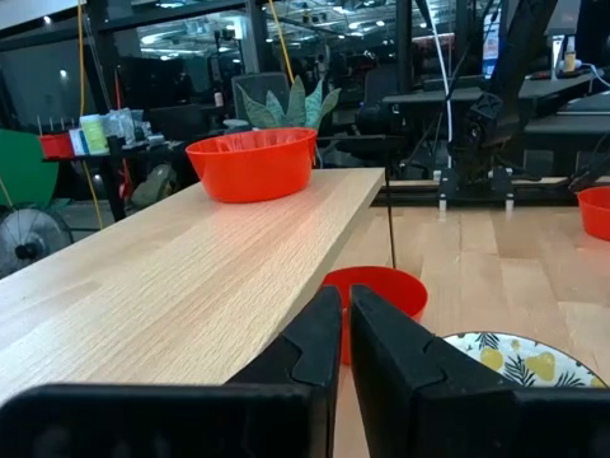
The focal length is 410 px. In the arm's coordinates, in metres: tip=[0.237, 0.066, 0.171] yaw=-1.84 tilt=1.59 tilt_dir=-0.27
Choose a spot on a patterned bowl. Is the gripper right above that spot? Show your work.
Patterned bowl: pixel (522, 358)
Spot straight below the gripper: (354, 438)
Error right in the picture: about 0.132 m
Error up in the picture: about 0.152 m
Picture right, in the arm's axes = (cos(yaw), sin(yaw)) = (cos(-1.84), sin(-1.84)) = (-0.266, -0.964)
Picture up, in the arm's axes = (-sin(yaw), cos(yaw)) = (0.964, -0.266)
Move = error right * picture right + error up * picture up = 0.132 * (-0.266, -0.964) + 0.152 * (0.964, -0.266) = (0.111, -0.168) m
New position = tip + move = (0.237, 0.066) + (0.111, -0.168) = (0.348, -0.102) m
Distance to move = sqrt(0.111^2 + (-0.168)^2) = 0.201 m
Lined up (within 0.02 m)? 0.201 >= 0.02, so no
